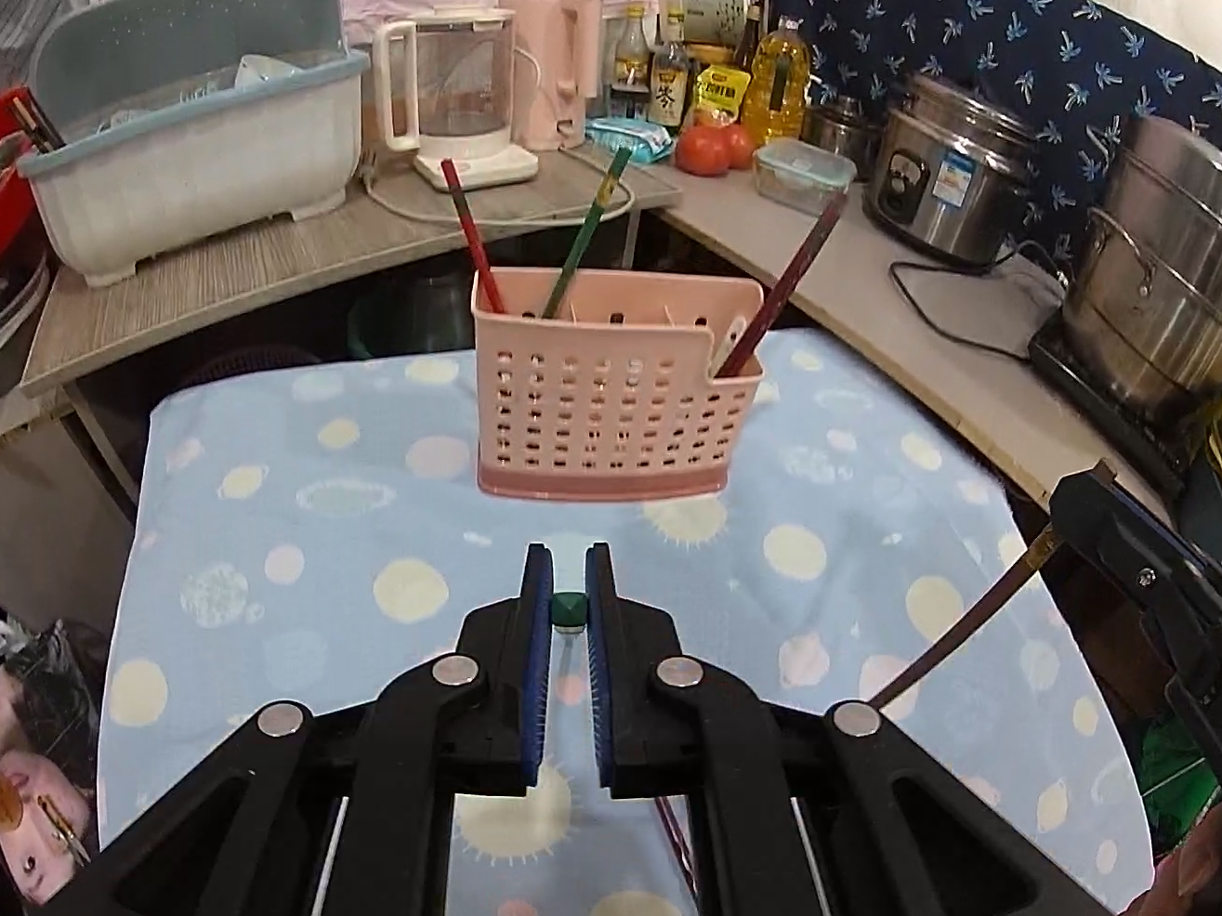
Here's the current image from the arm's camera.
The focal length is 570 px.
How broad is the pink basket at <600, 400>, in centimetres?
17.9 centimetres
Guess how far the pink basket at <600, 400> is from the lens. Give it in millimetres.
353 millimetres or so.
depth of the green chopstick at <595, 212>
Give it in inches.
About 13.1 inches from the camera.
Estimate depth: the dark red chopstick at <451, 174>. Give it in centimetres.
32.4 centimetres or so.
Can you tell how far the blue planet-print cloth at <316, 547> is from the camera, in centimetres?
The camera is 35.3 centimetres from the blue planet-print cloth at <316, 547>.
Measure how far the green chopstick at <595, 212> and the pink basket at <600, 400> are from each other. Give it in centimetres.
That's roughly 11.6 centimetres.
